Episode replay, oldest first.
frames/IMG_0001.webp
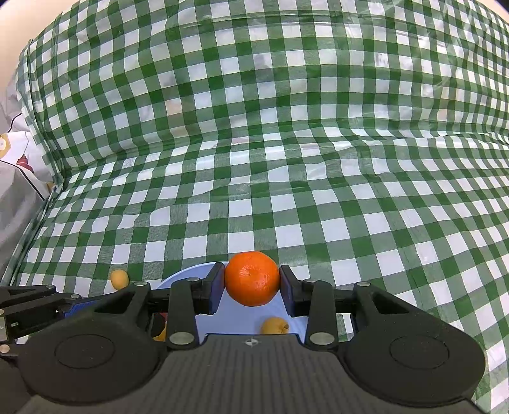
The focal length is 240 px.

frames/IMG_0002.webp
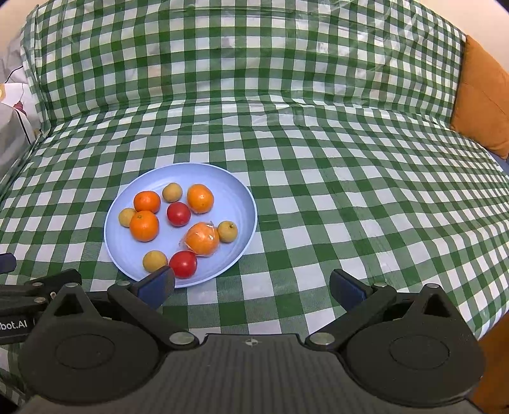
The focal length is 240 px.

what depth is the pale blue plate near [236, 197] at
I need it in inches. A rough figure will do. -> 13 inches
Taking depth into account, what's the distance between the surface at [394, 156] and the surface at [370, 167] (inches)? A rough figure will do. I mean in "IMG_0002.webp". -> 4 inches
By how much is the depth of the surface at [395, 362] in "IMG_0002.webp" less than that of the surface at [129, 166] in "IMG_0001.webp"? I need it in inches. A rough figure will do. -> 16 inches
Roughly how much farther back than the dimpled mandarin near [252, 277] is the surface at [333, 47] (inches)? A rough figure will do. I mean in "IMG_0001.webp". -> 9 inches
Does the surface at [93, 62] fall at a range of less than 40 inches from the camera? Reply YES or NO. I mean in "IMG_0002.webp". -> YES
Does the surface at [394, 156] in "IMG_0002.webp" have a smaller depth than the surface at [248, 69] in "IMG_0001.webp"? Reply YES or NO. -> NO
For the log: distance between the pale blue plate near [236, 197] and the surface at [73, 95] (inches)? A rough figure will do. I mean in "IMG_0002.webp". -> 22 inches
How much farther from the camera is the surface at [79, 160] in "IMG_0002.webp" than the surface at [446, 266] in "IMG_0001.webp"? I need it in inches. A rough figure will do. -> 6 inches
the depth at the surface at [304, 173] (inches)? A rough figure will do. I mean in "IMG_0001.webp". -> 14 inches
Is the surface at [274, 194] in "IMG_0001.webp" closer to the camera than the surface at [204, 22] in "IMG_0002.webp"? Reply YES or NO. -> YES
